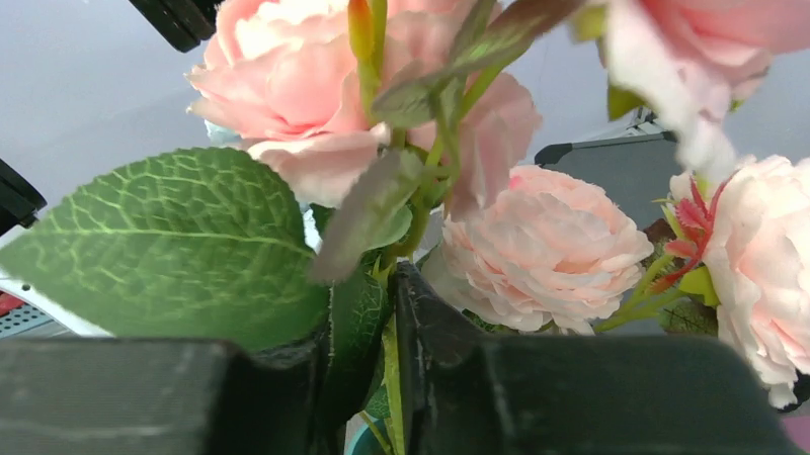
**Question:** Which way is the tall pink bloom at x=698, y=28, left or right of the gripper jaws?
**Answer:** right

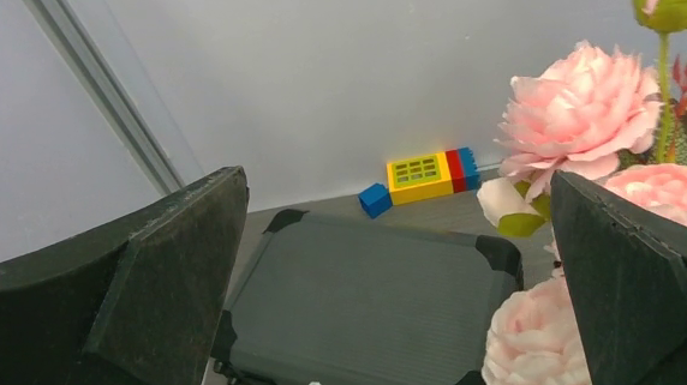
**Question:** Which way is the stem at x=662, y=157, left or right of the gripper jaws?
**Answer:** right

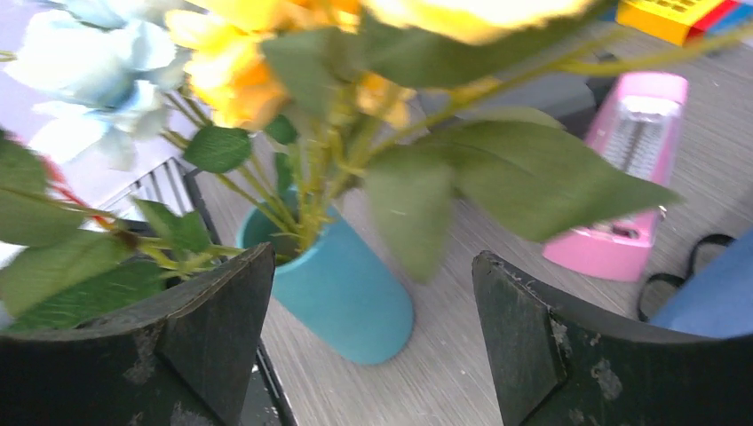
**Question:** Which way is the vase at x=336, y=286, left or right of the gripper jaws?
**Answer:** left

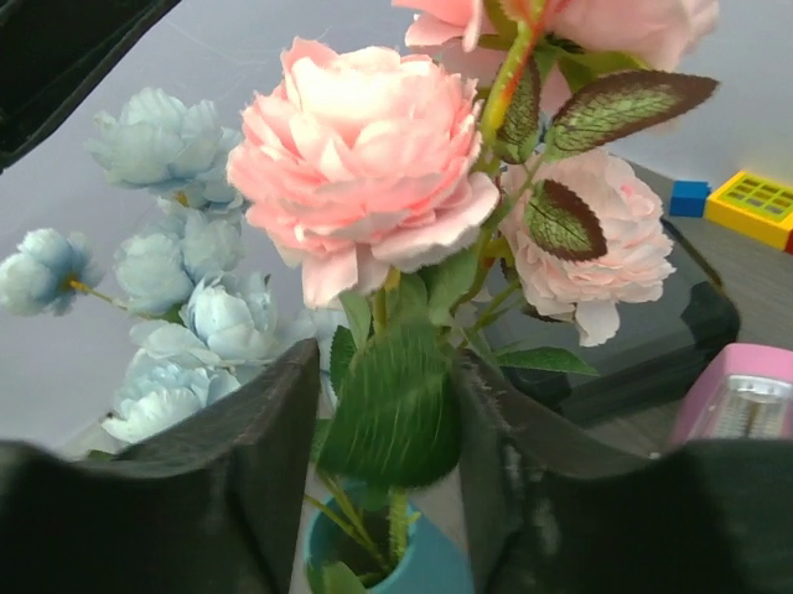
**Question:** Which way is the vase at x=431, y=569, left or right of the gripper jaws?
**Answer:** right

